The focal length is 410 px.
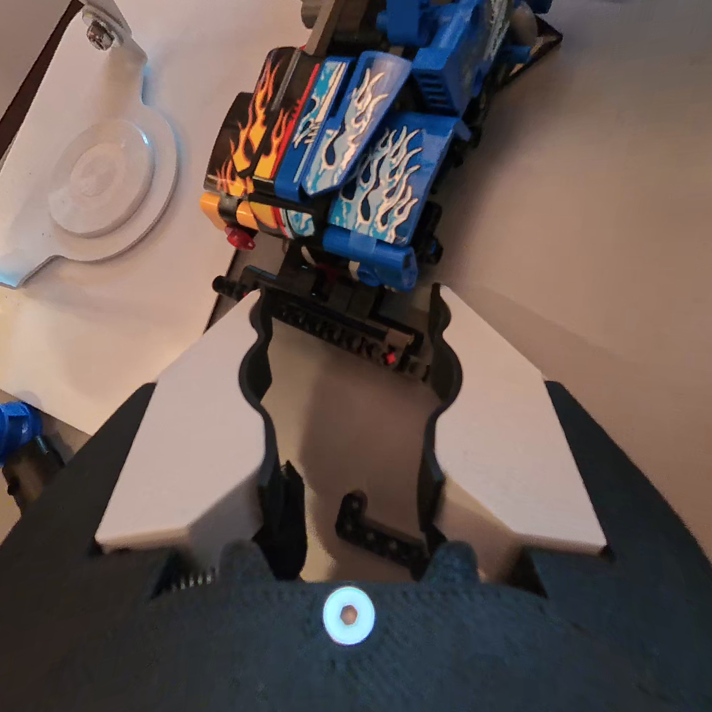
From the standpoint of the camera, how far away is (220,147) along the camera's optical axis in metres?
0.114

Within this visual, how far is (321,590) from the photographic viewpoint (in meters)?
0.053

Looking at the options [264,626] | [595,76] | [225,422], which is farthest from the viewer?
[595,76]

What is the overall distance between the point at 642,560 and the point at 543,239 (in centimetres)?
11.4

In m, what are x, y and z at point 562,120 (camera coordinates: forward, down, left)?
(0.149, -0.089, -0.078)

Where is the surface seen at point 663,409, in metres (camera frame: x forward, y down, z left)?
(0.129, 0.016, -0.095)

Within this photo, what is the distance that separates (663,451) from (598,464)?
0.074 meters

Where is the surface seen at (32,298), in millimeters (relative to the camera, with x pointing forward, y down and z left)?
(203, -30, 164)

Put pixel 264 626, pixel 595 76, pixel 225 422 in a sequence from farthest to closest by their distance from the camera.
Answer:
pixel 595 76
pixel 225 422
pixel 264 626

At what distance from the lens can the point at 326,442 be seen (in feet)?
0.512

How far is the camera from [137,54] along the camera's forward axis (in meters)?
0.201

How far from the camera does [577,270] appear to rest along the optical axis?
0.141 metres

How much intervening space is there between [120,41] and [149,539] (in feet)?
0.799

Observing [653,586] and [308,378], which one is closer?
[653,586]

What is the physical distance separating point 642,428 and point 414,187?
10.3 cm

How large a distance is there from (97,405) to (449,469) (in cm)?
17.2

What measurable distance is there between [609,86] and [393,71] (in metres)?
0.106

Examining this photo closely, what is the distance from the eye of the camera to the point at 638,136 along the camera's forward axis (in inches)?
5.57

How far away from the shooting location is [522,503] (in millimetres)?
68

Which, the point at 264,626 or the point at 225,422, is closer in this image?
the point at 264,626

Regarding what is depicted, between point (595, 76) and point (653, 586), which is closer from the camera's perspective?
point (653, 586)

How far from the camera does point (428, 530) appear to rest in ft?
0.460

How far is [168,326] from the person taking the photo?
0.589ft
